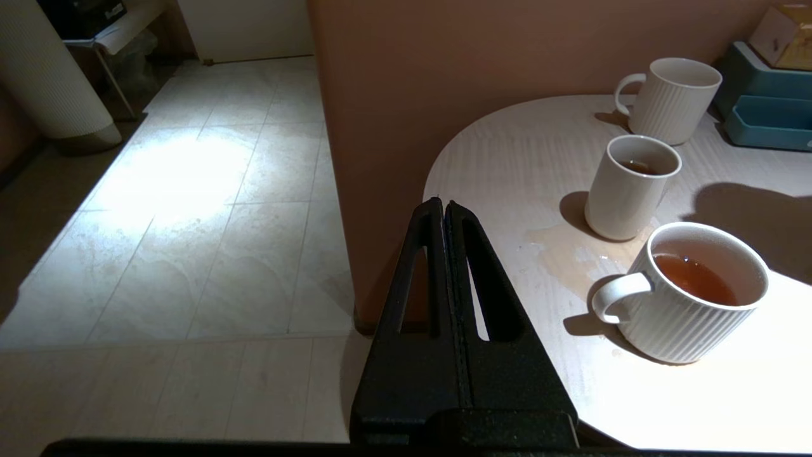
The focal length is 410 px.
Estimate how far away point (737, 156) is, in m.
0.600
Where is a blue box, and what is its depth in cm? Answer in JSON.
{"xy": [768, 122], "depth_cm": 62.6}
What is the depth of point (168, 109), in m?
2.316
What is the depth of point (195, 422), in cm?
113.4
